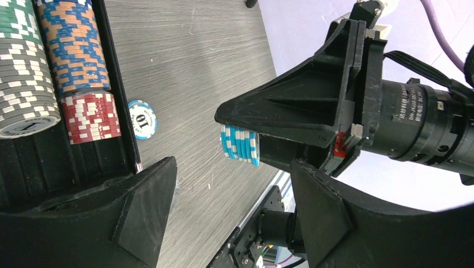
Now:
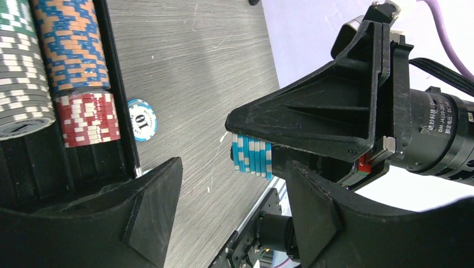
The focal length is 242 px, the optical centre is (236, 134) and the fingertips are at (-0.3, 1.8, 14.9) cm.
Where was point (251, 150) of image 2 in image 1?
[237, 138]
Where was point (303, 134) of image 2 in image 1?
[279, 123]
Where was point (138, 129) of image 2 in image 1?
[139, 128]
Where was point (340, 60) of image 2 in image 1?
[317, 56]
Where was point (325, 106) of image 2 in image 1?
[301, 98]
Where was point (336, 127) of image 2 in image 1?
[311, 117]
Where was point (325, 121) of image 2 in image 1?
[301, 112]
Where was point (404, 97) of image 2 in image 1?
[375, 88]
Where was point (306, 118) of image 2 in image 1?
[284, 109]
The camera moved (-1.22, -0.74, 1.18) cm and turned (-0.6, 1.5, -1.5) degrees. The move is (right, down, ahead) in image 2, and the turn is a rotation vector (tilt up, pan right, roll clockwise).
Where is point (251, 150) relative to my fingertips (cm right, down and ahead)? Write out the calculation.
Match in image 1: (237, 138)
Lens distortion: small
With the camera's turn undone = (237, 138) rotated by (0.6, -1.5, 1.5) degrees = (231, 135)
Disparity in x = 231 - 251 = -20 px
Pixels from centre = 231 - 236 = -5 px
Depth = (focal length × move right - pixels from centre × move ahead) / disparity = (242 × (-1.22) - (-5) × 1.18) / (-20) = (-295.24 - (-5.9)) / (-20) = -289.34 / (-20) = 14.5 cm
Right of the camera = (x - centre x) × depth / focal length = (251 - 236) × 14.5 / 242 = 0.9 cm
Down from the camera = (y - centre y) × depth / focal length = (150 - 134) × 14.5 / 242 = 1.0 cm
From the fingertips = (right, down, depth) - fingertips = (0.9, 1.0, 14.5) - (-0.3, 1.8, 14.9) = (1.2, -0.8, -0.4) cm
Would closing now pinch that exact spot? maybe
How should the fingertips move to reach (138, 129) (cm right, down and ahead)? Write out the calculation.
Match in image 1: (139, 128)
Lens distortion: small
With the camera's turn undone = (139, 128) rotated by (0.6, -1.5, 1.5) degrees = (132, 123)
Disparity in x = 132 - 138 = -6 px, too small to triangulate
Depth ≈ 25.6 cm
Right of the camera = (x - centre x) × depth / focal length = (138 - 236) × 25.6 / 242 = -10.4 cm
Down from the camera = (y - centre y) × depth / focal length = (129 - 134) × 25.6 / 242 = -0.5 cm
From the fingertips = (right, down, depth) - fingertips = (-10.4, -0.5, 25.6) - (-0.3, 1.8, 14.9) = (-10.1, -2.3, 10.7) cm
Would closing now pinch that exact spot? no
